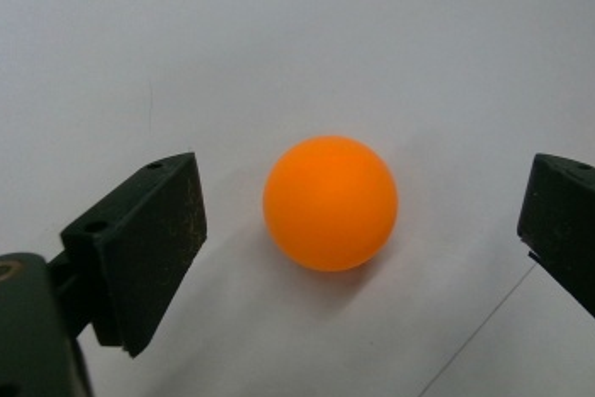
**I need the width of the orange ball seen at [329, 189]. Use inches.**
1.5

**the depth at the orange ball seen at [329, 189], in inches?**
3.8

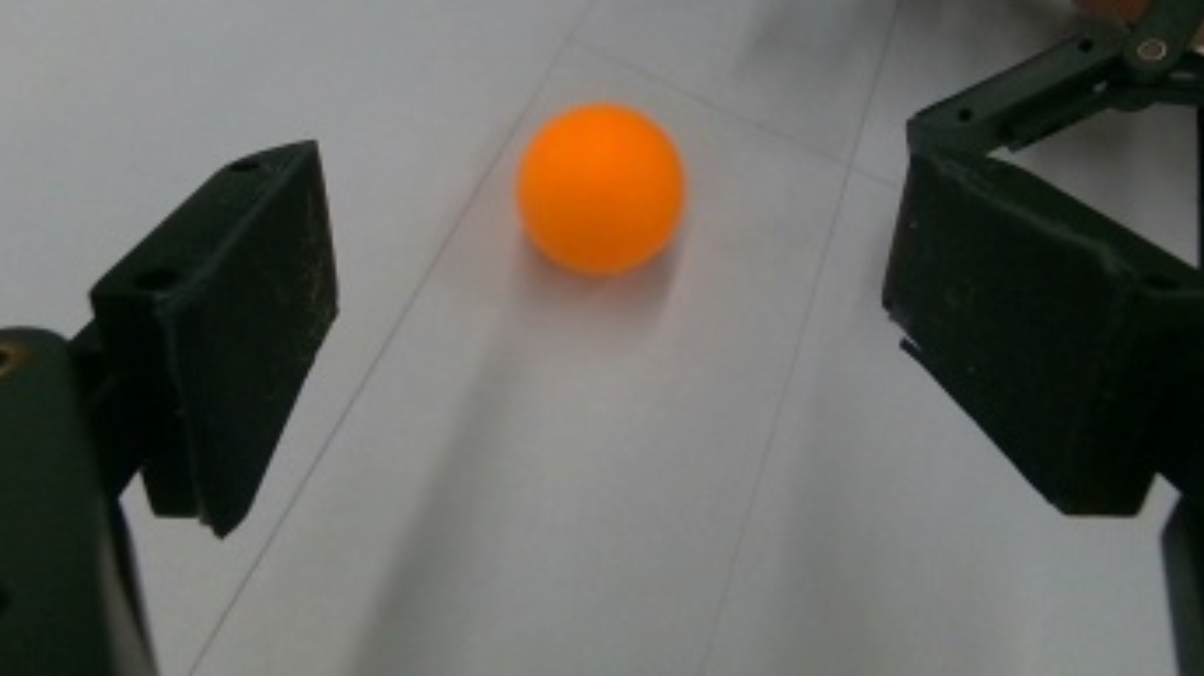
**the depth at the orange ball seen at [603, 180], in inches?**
6.5

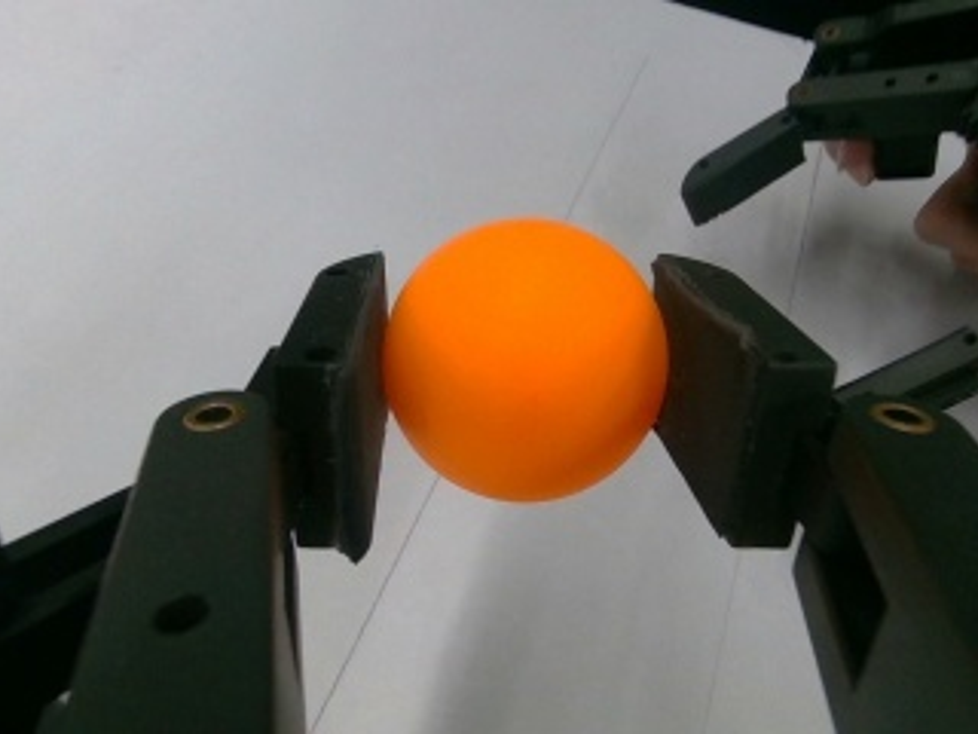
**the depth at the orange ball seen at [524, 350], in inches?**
3.1

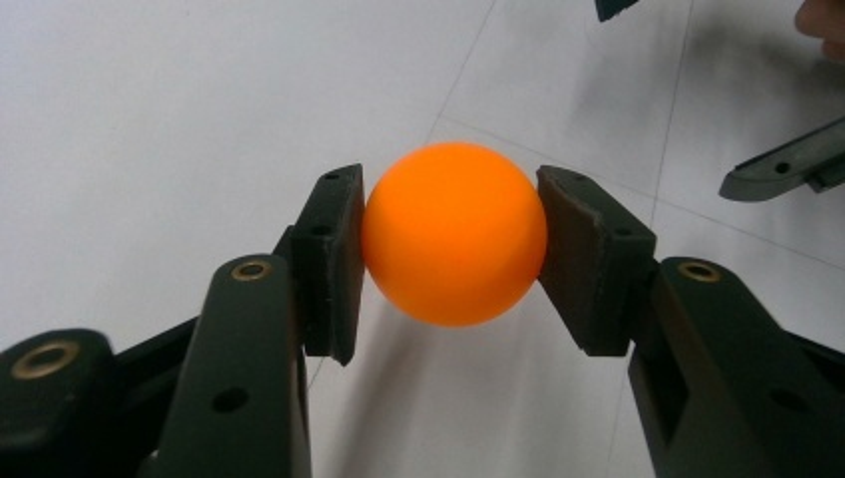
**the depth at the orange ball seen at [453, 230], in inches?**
3.1

